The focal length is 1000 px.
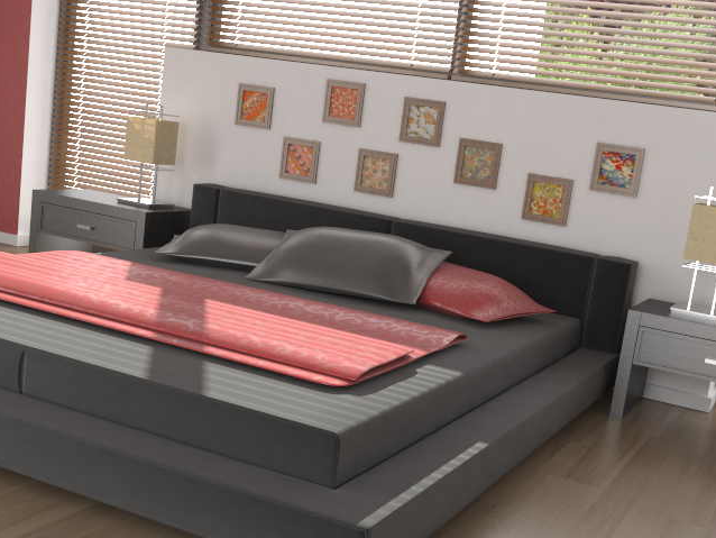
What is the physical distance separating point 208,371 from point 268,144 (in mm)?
2483

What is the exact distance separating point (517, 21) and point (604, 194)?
96cm

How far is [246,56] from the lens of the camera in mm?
4908

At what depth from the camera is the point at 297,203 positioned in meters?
4.62

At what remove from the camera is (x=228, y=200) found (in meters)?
4.79

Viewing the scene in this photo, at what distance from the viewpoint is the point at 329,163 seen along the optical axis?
15.6ft

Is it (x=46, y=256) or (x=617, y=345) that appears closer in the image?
(x=46, y=256)

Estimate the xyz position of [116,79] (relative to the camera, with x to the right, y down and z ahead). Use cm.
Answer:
(-133, -104, 562)

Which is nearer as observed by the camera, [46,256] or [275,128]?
[46,256]

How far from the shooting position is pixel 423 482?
229cm

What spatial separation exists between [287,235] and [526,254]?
1007 millimetres

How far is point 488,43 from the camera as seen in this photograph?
4627 mm

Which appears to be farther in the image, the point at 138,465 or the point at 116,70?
the point at 116,70

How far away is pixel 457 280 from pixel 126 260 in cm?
133

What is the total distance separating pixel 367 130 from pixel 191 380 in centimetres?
240

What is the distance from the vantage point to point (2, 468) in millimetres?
2566

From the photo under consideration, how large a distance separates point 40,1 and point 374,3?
202cm

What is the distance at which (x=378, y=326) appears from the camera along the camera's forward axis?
3.21 metres

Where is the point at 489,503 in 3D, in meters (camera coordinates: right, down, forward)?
(0.36, 0.65, 2.72)

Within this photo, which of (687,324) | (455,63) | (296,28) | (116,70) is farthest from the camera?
(116,70)

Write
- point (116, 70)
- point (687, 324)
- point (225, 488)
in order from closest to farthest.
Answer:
point (225, 488)
point (687, 324)
point (116, 70)

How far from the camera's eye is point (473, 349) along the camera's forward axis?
3197 millimetres

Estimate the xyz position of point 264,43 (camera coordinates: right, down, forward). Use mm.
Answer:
(-475, -1148, 5165)
